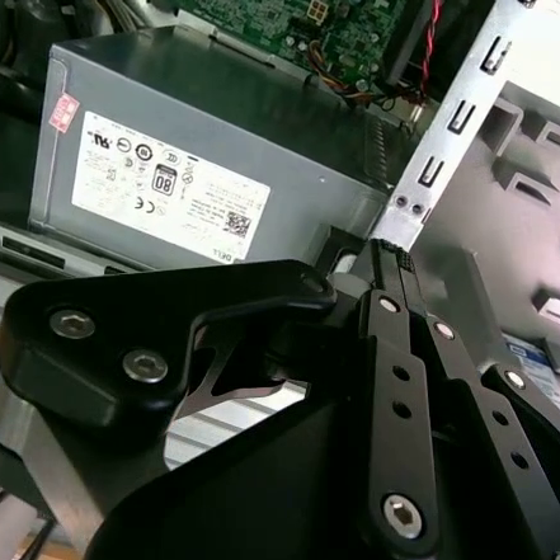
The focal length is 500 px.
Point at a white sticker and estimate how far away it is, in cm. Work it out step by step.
Location: (146, 184)
Edge pixels: (79, 157), (256, 228)
Apparent size = √((256 - 79)² + (228 - 157)²) = 191 px
Physical size ≈ 7.7 cm
Distance = focal length × physical size / apparent size = 500 × 7.7 / 191 = 20.2 cm
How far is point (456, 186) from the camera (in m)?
0.360
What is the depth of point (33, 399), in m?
0.073
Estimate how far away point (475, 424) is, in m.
0.092
